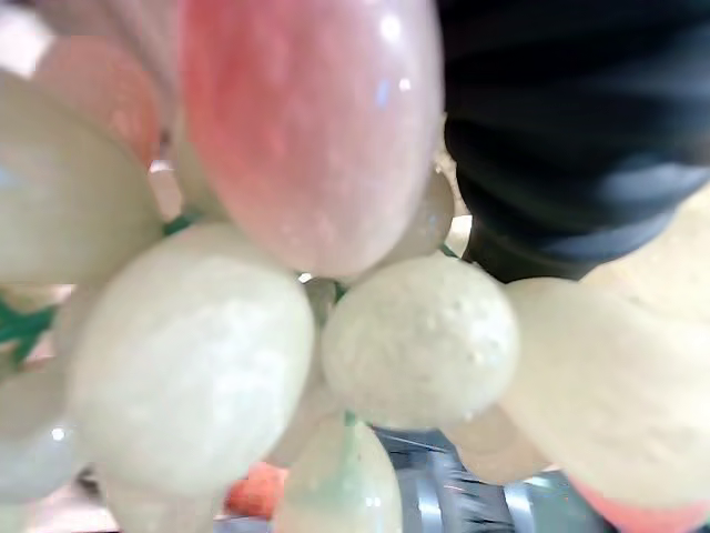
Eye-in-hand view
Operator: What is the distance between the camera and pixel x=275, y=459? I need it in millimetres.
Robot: It's 79 mm away.
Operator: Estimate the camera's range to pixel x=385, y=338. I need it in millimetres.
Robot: The depth is 62 mm.
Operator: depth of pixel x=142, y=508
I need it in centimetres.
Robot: I'd estimate 6.7 cm.
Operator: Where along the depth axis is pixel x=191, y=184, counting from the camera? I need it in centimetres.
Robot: It's 6.5 cm away.
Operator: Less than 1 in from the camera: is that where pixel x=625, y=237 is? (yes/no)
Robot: No.
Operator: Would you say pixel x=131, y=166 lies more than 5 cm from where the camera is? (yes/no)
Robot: Yes.
